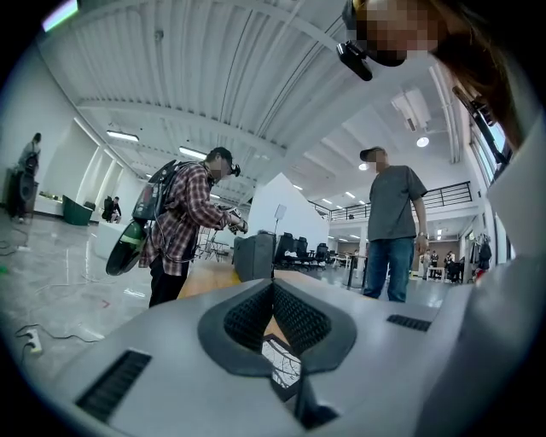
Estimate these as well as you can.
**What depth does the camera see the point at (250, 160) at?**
10.6 feet

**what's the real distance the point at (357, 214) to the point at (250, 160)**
16.3 feet

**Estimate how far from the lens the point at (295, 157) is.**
8.0 feet

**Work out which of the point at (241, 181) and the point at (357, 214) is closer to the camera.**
the point at (241, 181)

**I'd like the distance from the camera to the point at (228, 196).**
16.7 feet

